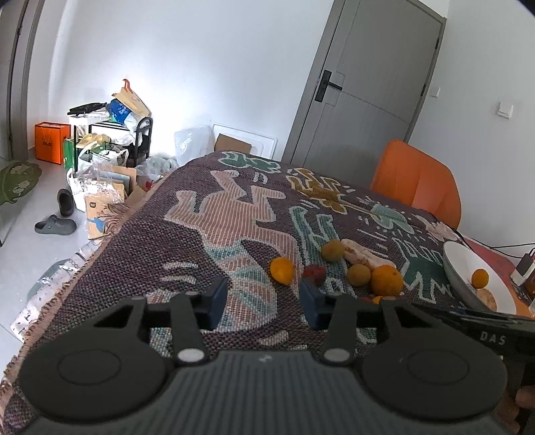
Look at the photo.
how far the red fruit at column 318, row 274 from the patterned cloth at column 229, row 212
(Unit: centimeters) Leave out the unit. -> 13.9
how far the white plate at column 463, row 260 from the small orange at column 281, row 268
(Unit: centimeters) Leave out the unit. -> 40.6
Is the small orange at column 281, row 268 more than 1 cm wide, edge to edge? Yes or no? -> yes
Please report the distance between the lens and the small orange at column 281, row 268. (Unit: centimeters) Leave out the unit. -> 23.6
